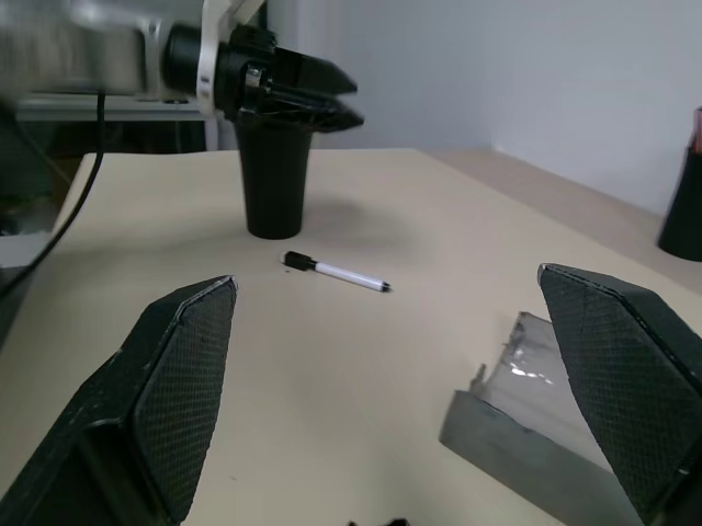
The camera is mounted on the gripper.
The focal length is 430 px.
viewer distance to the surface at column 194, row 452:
7.3 cm
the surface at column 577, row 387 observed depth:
8.5 cm
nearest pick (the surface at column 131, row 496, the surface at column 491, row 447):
the surface at column 131, row 496
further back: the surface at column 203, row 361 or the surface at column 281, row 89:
the surface at column 281, row 89
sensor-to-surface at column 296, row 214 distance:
46.0 cm
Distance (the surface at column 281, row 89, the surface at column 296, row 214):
16.7 cm
